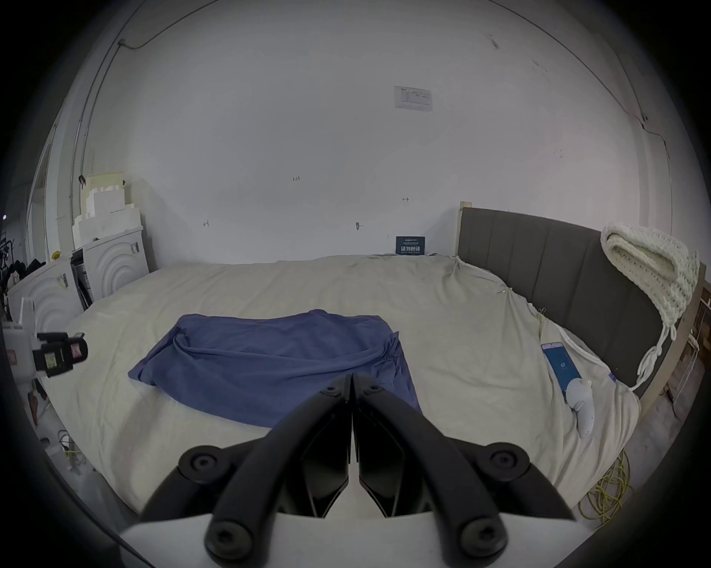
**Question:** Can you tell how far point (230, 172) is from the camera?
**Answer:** Close to 100.3 cm.

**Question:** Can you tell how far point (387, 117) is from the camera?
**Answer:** Close to 92.5 cm.

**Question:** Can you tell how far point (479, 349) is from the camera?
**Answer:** Close to 40.3 cm.

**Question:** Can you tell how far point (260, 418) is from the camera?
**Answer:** Close to 27.2 cm.

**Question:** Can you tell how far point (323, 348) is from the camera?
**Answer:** Close to 42.7 cm.

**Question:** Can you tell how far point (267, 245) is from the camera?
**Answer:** Close to 117.7 cm.

